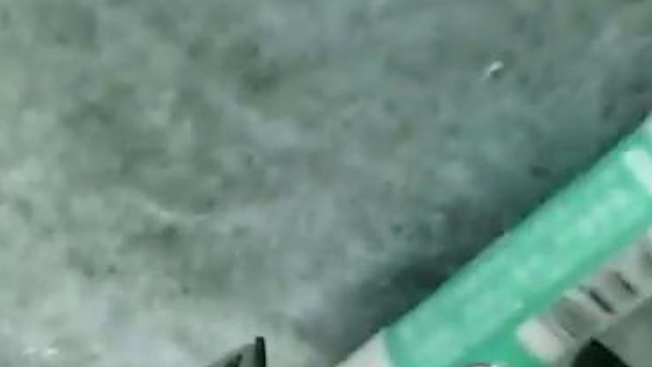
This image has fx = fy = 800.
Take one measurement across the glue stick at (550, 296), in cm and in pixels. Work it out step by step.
Physical span: about 2.0 cm
Endpoints: (506, 235), (584, 342)
Span in the image = sqrt((584 - 506)^2 + (342 - 235)^2) = 132 px
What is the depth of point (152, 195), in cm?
12.2
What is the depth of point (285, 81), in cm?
11.5
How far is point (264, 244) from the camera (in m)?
0.128
